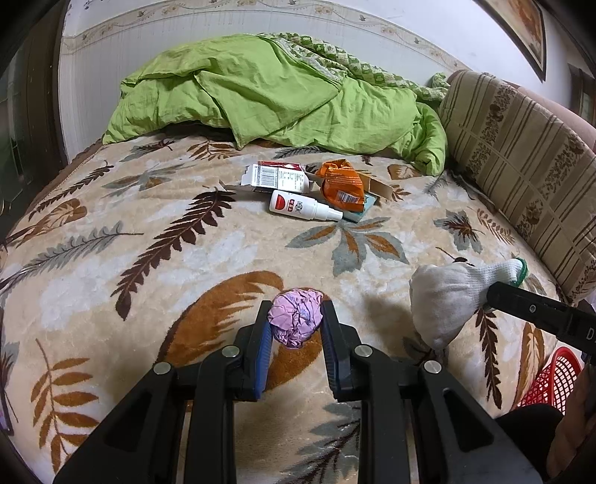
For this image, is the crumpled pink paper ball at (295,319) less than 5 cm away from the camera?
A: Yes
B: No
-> B: No
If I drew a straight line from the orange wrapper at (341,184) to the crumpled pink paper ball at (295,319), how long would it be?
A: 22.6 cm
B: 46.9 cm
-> A: 22.6 cm
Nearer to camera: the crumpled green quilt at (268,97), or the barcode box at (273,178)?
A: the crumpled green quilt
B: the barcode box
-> B: the barcode box
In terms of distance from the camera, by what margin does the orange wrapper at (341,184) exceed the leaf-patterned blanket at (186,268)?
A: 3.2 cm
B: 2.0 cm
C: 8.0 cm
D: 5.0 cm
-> C: 8.0 cm
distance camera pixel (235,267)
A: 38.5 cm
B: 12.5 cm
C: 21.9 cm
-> C: 21.9 cm
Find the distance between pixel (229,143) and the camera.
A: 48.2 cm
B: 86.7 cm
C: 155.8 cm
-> A: 48.2 cm
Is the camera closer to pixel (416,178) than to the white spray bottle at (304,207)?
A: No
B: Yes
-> A: No
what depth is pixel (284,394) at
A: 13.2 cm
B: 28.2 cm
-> A: 13.2 cm
